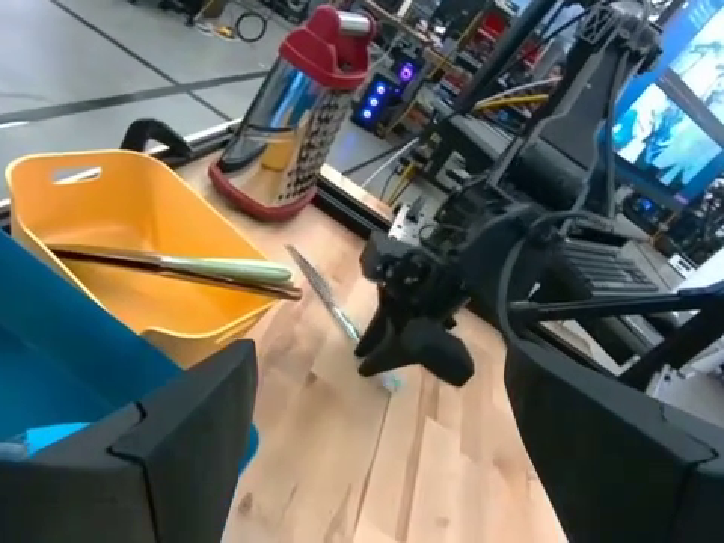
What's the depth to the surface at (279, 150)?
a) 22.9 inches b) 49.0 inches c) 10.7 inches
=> a) 22.9 inches
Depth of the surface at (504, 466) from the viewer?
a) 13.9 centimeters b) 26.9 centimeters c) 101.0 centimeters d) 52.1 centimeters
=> d) 52.1 centimeters
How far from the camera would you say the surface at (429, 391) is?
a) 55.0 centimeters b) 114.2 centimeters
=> a) 55.0 centimeters
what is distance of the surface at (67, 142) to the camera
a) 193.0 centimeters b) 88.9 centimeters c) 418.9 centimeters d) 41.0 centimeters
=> a) 193.0 centimeters
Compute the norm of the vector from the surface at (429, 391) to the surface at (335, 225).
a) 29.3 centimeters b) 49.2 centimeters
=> a) 29.3 centimeters
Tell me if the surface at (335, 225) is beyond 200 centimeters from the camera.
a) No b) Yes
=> a) No
